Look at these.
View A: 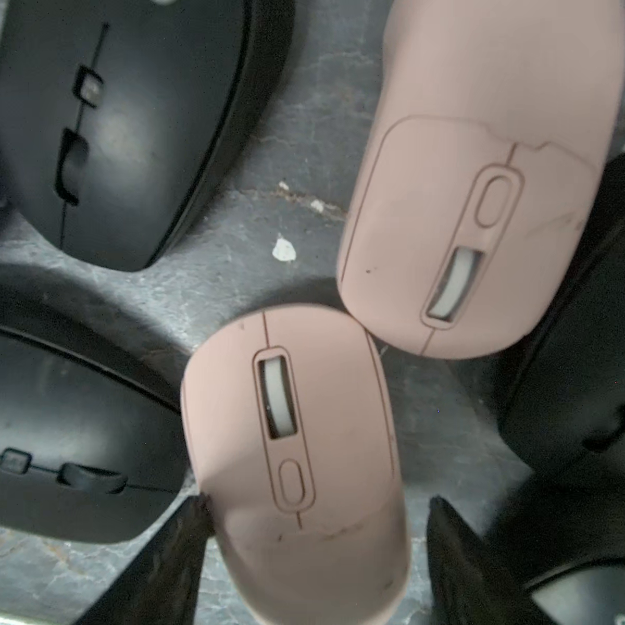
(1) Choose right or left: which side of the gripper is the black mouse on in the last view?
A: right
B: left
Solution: B
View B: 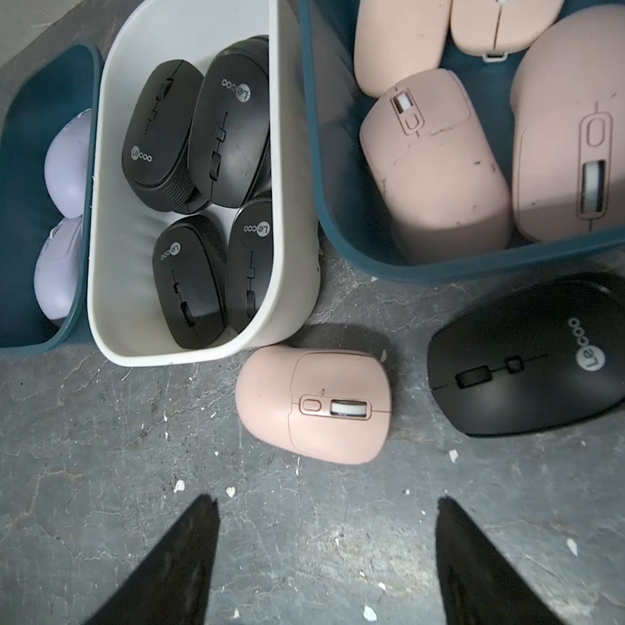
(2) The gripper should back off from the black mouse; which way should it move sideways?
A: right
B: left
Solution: B
